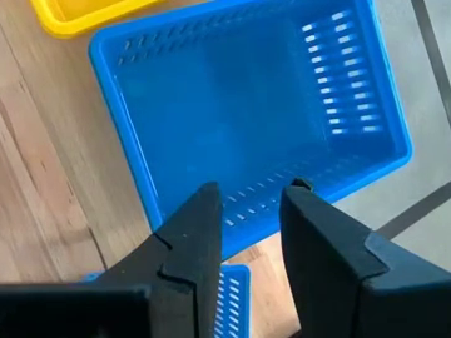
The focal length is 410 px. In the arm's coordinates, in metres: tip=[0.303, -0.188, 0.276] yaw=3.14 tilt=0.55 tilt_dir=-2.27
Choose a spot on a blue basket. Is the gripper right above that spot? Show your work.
Blue basket: at (244, 90)
Going straight down, the gripper lands at: (110, 164)
Offset right in the image ≈ 0.062 m
Offset up in the image ≈ 0.051 m
Image right, in the arm's axes = (cos(yaw), sin(yaw)) = (cos(3.14), sin(3.14)) = (-1.000, 0.002)
Image up, in the arm's axes = (-sin(yaw), cos(yaw)) = (-0.002, -1.000)
Move = offset right × image right + offset up × image up = 0.062 × (-1.000, 0.002) + 0.051 × (-0.002, -1.000) = (-0.062, -0.051) m
Goal = tip + move = (0.303, -0.188) + (-0.062, -0.051) = (0.241, -0.239) m
Length of the move = √((-0.062)² + (-0.051)²) = 0.080 m
Lined up (within 0.02 m)? 0.080 ≥ 0.02, so no
